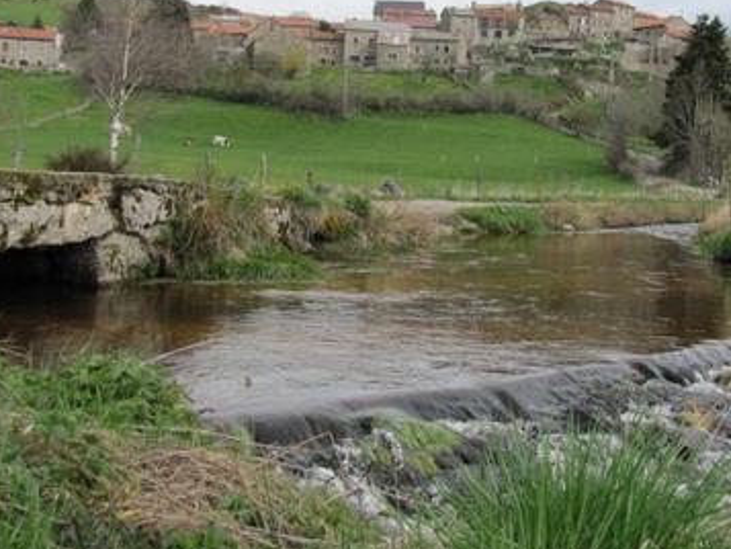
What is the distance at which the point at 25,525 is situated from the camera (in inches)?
111

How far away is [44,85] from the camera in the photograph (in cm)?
6940

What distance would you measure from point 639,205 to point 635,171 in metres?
20.6

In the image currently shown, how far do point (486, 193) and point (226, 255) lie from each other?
22894 mm

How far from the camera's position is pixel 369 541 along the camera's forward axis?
3368mm

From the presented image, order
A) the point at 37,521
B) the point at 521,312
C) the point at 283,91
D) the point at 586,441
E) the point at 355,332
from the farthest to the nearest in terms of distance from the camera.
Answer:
1. the point at 283,91
2. the point at 521,312
3. the point at 355,332
4. the point at 586,441
5. the point at 37,521

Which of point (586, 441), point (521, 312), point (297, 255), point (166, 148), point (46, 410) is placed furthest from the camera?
point (166, 148)

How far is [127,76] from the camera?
119ft

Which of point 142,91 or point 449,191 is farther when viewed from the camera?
point 142,91

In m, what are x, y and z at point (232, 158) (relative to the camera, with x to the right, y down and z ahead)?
(-6.76, -5.93, 49.54)

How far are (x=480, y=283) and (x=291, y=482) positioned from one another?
11.5 meters

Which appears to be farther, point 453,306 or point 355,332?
point 453,306

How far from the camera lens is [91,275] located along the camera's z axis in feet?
44.9

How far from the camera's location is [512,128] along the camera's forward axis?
72603mm

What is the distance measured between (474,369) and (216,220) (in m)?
7.14

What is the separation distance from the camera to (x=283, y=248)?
1650 cm

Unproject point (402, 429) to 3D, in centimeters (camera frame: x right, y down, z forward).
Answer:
(27, 109, 692)

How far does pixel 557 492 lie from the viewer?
287 centimetres

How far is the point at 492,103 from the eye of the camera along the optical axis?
78.5m

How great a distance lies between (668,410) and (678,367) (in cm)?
162

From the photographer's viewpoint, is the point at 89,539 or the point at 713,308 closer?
the point at 89,539

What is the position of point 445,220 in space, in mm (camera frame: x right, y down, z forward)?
(2091, -1420, 25098)

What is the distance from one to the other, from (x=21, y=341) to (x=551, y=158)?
2116 inches
